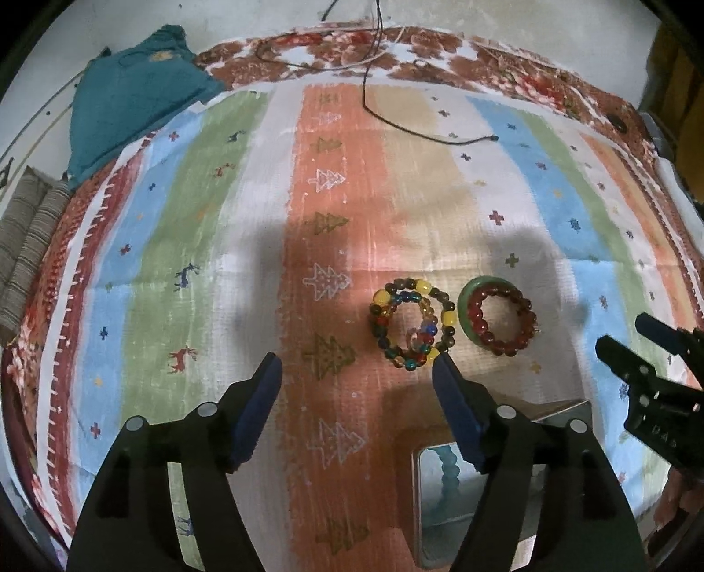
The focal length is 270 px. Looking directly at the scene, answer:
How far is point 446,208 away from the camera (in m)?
0.277

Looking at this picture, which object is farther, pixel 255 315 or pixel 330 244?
pixel 330 244

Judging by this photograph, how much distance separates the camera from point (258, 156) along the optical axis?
308 millimetres

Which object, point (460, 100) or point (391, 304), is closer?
point (391, 304)

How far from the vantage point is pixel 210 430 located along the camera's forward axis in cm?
6.3

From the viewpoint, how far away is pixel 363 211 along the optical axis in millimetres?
272

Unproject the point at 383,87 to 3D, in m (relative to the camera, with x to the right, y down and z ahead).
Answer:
(0.049, -0.377, 0.399)

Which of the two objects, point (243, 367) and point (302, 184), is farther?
point (302, 184)

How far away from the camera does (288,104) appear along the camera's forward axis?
0.364m

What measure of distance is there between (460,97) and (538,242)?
1.158ft

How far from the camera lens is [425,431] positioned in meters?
0.188

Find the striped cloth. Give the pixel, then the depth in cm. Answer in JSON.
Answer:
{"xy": [440, 211], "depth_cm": 27.5}

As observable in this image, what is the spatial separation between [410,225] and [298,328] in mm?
150

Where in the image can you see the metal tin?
(425, 506)

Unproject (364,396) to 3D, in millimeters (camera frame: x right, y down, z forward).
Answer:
(6, 81, 197)

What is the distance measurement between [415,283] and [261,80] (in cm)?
54.4

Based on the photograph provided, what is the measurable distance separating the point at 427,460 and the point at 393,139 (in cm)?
37.0

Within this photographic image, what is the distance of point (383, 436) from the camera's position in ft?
0.603

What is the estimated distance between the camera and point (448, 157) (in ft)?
1.038
